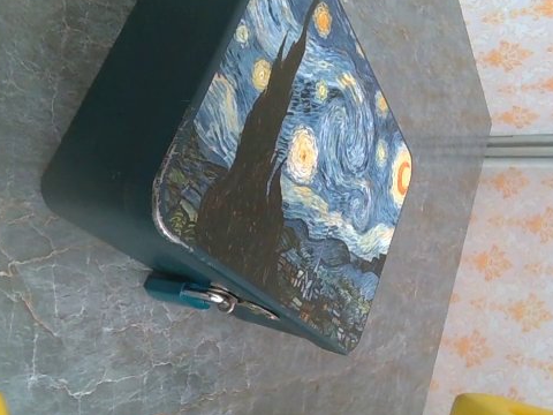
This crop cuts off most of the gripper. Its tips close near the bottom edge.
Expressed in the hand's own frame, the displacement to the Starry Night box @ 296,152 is 2.7 cm right, 2.7 cm up and 11.1 cm forward.
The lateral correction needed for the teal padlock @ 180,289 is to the left.
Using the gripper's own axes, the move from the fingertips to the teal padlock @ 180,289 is 2.2 cm left, 4.0 cm down and 11.4 cm forward.
